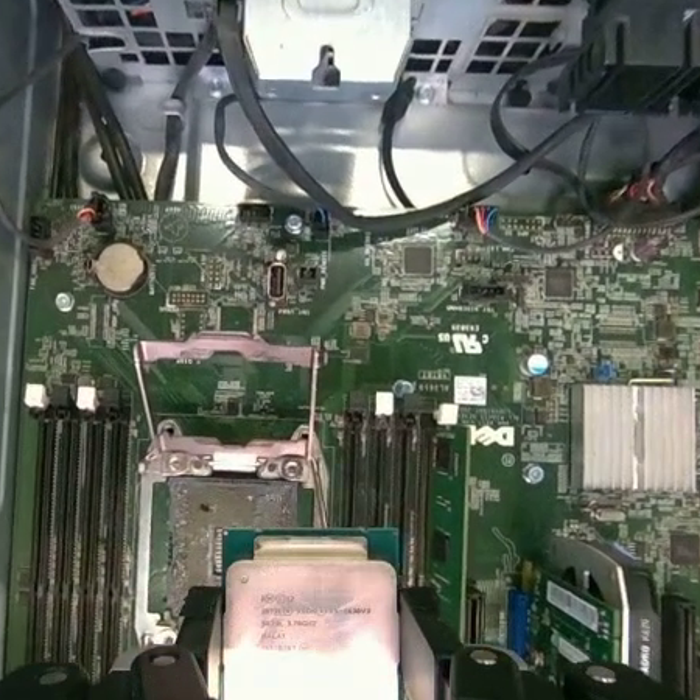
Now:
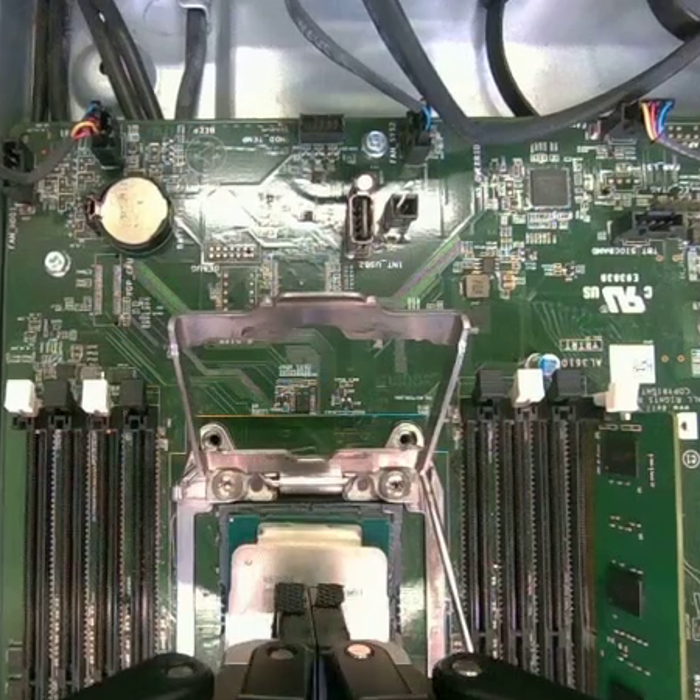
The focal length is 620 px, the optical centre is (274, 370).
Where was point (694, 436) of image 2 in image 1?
[511, 443]
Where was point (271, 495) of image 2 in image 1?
[207, 471]
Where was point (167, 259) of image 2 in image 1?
[141, 301]
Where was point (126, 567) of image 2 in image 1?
[104, 517]
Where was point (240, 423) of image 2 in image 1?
[189, 420]
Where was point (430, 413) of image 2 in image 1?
[323, 419]
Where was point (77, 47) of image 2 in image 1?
[85, 137]
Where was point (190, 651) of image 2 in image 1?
[146, 578]
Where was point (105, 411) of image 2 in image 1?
[92, 408]
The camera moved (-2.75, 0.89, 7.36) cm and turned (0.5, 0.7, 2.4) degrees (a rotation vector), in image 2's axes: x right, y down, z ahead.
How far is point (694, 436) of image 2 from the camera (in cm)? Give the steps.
Match in image 1: (511, 443)
Lens distortion: small
Without the rotation = (511, 443) rotated by (-0.5, -0.7, -2.4) degrees = (506, 438)
Parallax in x = 506 - 694 = -188 px
Pixels from centre = 506 - 274 = 232 px
Depth = (focal length * move right - pixels from centre * move ahead) / parallax = (620 * (-2.75) - 232 * 7.36) / (-188) = (-1705 - 1707.52) / (-188) = -3412.52 / (-188) = 18.2 cm
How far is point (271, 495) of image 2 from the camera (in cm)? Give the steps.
Match in image 1: (207, 471)
Lens distortion: small
Without the rotation = (207, 471) rotated by (-0.5, -0.7, -2.4) degrees = (204, 480)
Parallax in x = 204 - 271 = -67 px
Pixels from centre = 204 - 274 = -70 px
Depth = (focal length * move right - pixels from centre * move ahead) / parallax = (620 * (-2.75) - (-70) * 7.36) / (-67) = (-1705 - (-515.2)) / (-67) = -1189.8 / (-67) = 17.8 cm
